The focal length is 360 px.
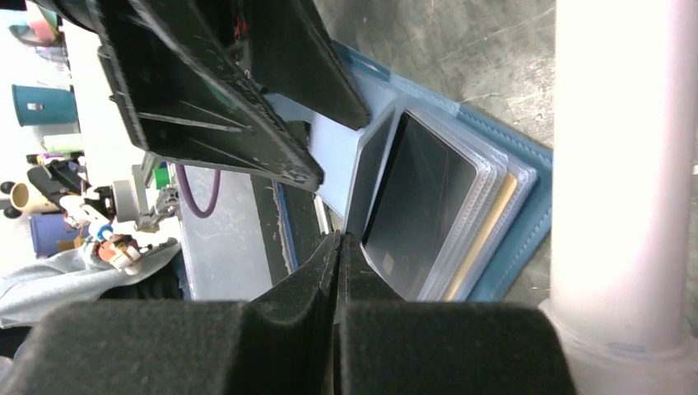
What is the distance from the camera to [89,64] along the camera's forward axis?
2.106 meters

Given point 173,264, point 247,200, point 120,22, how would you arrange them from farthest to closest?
point 173,264 → point 247,200 → point 120,22

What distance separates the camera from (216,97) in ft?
0.478

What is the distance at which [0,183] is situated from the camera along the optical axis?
2014mm

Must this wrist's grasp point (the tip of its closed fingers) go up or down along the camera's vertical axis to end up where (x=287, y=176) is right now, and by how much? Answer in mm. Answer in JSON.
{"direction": "up", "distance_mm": 28}

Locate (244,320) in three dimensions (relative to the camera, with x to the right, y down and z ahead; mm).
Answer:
(-11, 12, 34)

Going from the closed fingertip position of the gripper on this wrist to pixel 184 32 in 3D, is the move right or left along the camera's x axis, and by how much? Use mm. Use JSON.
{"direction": "left", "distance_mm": 53}

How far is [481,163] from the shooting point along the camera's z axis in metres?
0.139

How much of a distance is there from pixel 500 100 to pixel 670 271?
9.5 cm

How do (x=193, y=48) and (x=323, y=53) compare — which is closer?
(x=193, y=48)

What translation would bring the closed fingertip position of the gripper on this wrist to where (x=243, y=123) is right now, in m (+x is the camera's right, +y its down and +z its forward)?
(-0.041, -0.049, 0.001)

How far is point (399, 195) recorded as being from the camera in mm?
177

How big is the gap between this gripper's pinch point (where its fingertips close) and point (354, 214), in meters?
0.043

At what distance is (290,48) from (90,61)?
257.8 centimetres

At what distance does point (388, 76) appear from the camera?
0.195 meters

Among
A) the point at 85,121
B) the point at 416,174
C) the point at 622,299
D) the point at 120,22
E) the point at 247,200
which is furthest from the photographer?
the point at 85,121

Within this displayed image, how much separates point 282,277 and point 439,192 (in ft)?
0.709

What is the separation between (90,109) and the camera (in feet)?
6.755

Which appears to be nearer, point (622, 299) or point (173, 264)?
point (622, 299)

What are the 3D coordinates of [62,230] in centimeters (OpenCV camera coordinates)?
(-163.2, 19.5, 196.5)

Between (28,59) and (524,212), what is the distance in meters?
3.043

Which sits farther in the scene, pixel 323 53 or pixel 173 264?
pixel 173 264

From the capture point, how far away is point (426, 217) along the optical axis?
0.164m

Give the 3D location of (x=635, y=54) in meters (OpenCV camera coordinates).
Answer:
(0.053, -0.027, 0.067)

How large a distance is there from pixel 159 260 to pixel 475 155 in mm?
1115

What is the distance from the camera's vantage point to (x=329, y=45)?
0.181m

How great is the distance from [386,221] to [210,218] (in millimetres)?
400
